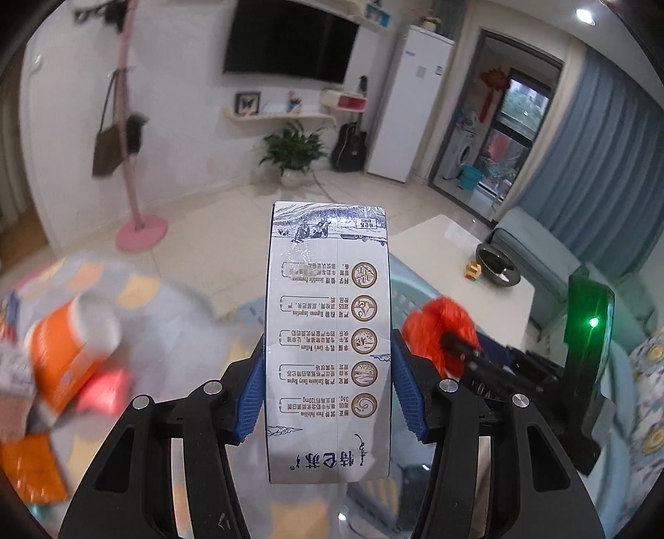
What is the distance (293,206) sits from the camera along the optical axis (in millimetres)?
126

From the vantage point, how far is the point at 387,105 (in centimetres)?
199.2

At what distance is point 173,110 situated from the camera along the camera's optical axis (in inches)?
42.57

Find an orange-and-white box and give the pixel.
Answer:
[71,353]

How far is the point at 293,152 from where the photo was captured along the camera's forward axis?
5.461 feet

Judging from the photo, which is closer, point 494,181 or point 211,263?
point 211,263

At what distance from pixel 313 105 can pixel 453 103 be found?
5.036 ft

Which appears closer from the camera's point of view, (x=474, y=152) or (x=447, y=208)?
(x=447, y=208)

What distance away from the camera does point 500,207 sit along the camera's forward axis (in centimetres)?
214.7

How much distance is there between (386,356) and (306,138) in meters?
1.99

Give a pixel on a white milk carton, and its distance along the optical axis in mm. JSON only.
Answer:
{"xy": [329, 344], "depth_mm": 109}

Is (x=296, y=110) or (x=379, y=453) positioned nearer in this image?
(x=379, y=453)

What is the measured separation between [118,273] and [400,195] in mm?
2450

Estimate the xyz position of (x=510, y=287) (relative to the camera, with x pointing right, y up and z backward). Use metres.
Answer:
(0.823, -0.059, -0.968)

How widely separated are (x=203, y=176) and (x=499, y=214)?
2.71 meters

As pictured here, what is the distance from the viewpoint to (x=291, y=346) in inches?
4.18

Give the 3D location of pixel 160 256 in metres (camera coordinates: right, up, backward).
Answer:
(-0.934, 0.097, -1.166)

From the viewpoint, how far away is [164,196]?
1.42 metres

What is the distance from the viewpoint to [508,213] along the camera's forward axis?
1706 mm
